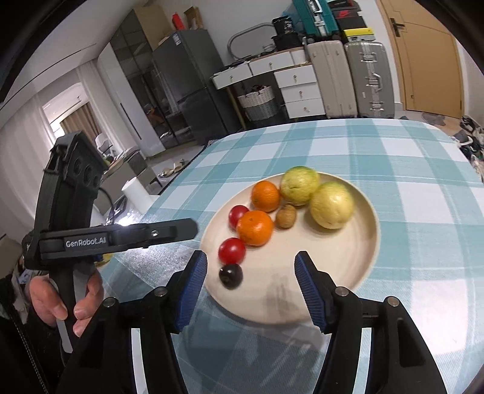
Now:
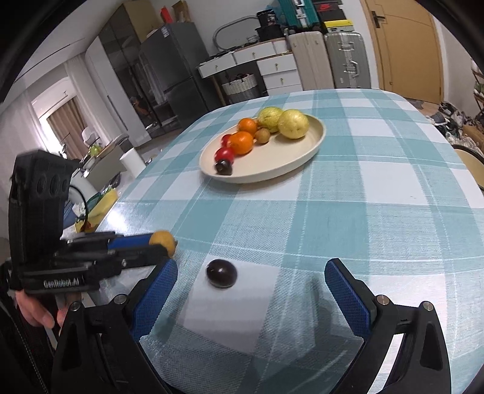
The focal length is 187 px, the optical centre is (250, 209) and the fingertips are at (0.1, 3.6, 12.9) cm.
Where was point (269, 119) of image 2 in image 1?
[297, 191]
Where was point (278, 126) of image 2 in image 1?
[310, 205]
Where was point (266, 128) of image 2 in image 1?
[293, 205]
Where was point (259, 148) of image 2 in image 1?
[281, 235]
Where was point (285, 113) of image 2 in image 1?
[321, 189]
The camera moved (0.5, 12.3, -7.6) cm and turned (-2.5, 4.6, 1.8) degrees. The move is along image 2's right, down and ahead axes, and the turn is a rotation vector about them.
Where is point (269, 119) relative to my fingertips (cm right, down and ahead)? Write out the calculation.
Match in image 1: (297, 191)
Lens distortion: too large to triangulate
Estimated depth ≈ 29.5 cm
Right of the camera ≈ 3.2 cm
Down from the camera ≈ -15.7 cm
From the fingertips = (right, down, depth) - fingertips = (3.2, -15.7, 29.5) - (0.1, 3.6, 12.9) = (3.1, -19.3, 16.6) cm
Between the fingers? no
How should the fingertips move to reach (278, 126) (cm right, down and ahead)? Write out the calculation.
Match in image 1: (310, 205)
Lens distortion: too large to triangulate
Estimated depth ≈ 28.0 cm
Right of the camera ≈ 4.4 cm
Down from the camera ≈ -13.6 cm
From the fingertips = (right, down, depth) - fingertips = (4.4, -13.6, 28.0) - (0.1, 3.6, 12.9) = (4.3, -17.2, 15.1) cm
Between the fingers? no
